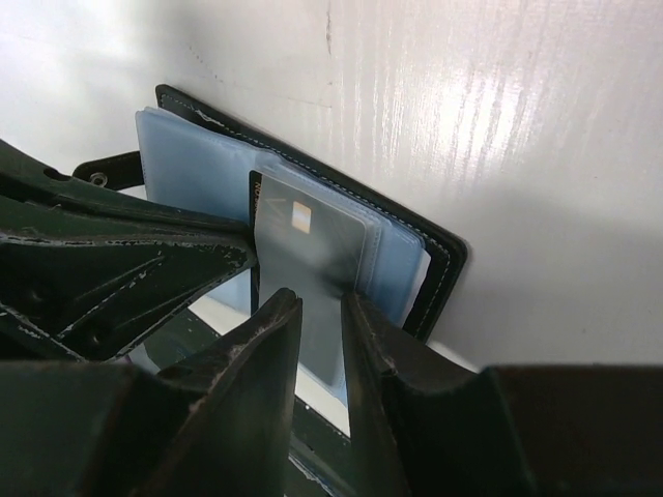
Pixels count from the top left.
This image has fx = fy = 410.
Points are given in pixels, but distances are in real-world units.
The segment joining the spot at pixel (540, 299) and the spot at pixel (467, 70) has a length of 0.063 metres.
In camera coordinates, the spot at pixel (587, 198) has a depth of 0.092 metres.
The distance between the camera and the spot at pixel (481, 337) comes out to 0.129 metres.
The depth at the spot at pixel (324, 214) is 0.143 metres.
The image puts the spot at pixel (540, 299) at a depth of 0.110 metres.
Of the pair the spot at pixel (660, 267) and the spot at pixel (238, 145), the one farther out is the spot at pixel (238, 145).
